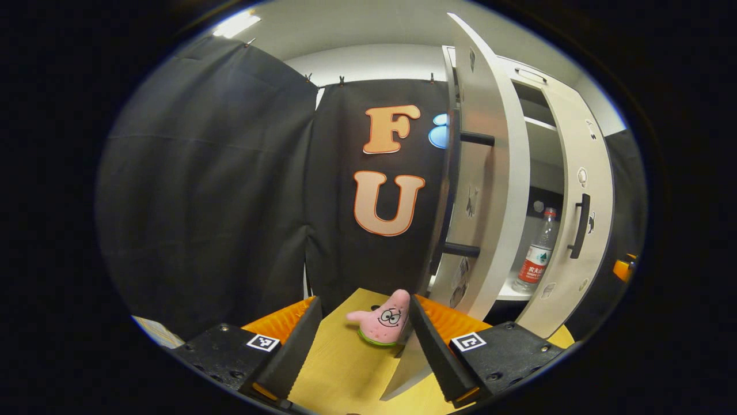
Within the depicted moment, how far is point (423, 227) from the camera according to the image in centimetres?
77.3

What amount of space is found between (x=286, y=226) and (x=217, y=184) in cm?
38.1

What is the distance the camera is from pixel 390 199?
0.815m

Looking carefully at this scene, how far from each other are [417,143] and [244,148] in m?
0.742

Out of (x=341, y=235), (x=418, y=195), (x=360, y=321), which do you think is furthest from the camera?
(x=341, y=235)

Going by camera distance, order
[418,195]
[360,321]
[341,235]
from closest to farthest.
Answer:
[360,321], [418,195], [341,235]

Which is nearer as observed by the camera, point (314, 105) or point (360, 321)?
point (360, 321)

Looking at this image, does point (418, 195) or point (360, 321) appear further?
point (418, 195)

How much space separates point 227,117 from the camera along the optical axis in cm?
45.5

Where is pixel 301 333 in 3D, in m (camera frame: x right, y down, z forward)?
(-0.042, 0.088, 0.086)

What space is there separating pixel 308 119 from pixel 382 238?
0.812m

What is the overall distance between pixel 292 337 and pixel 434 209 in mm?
762

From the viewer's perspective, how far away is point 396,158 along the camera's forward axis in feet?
2.643

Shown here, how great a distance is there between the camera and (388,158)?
0.817m

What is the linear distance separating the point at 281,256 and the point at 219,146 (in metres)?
0.591

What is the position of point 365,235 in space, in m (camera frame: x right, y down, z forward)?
(-0.008, 0.133, 0.854)

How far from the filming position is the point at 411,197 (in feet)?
2.570

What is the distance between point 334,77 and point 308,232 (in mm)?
1170

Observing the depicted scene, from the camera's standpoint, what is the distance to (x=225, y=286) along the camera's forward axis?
1.597 ft

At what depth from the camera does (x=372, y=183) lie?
836mm

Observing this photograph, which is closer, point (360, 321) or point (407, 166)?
point (360, 321)

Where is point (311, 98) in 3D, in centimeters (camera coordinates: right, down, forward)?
(-33.2, -75.4, 87.4)

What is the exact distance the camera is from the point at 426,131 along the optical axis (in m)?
0.761
